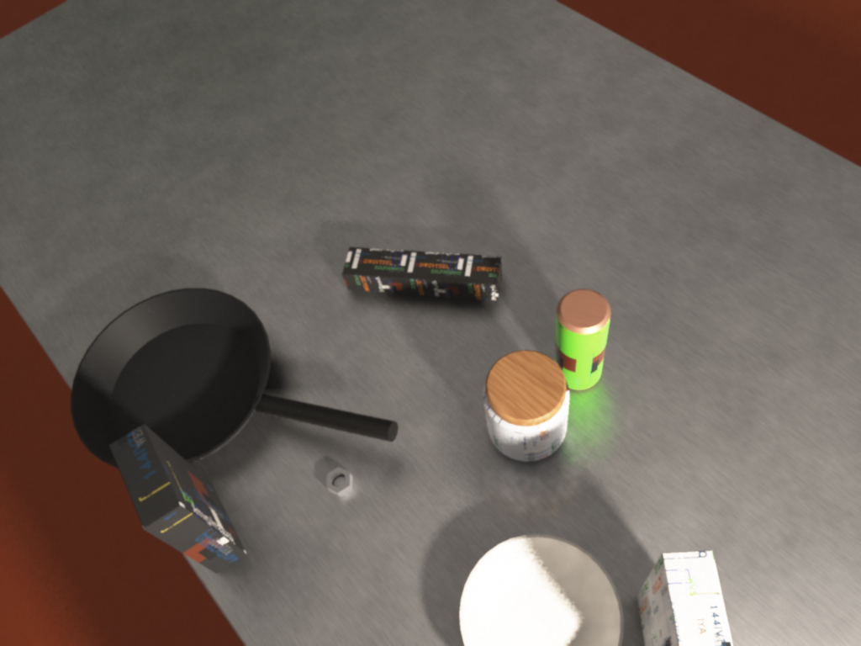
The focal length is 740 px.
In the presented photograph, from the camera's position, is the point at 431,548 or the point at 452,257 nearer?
the point at 431,548

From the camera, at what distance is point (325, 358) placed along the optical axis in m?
0.900

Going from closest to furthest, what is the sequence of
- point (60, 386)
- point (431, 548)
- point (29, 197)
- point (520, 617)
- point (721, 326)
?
point (520, 617)
point (431, 548)
point (721, 326)
point (29, 197)
point (60, 386)

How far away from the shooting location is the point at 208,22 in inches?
50.23

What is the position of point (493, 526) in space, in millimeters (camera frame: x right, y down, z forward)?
(66, 211, 771)

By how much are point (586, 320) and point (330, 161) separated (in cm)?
50.6

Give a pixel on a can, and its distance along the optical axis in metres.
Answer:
(581,336), 0.732 metres

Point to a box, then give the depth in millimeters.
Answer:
(176, 500), 646 millimeters

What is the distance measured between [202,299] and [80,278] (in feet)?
0.703

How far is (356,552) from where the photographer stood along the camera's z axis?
0.775 m

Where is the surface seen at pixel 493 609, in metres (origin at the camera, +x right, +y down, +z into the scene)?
(0.061, 0.279, 0.722)

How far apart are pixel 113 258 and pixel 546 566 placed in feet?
2.319

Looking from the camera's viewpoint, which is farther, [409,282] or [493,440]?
[409,282]

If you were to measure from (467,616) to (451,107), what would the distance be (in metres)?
0.716

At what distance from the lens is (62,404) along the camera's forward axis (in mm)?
1805

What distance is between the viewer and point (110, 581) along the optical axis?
5.129 ft

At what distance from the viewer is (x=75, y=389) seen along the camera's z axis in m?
0.870

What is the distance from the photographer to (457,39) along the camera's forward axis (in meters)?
1.172

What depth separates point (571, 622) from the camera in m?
0.711
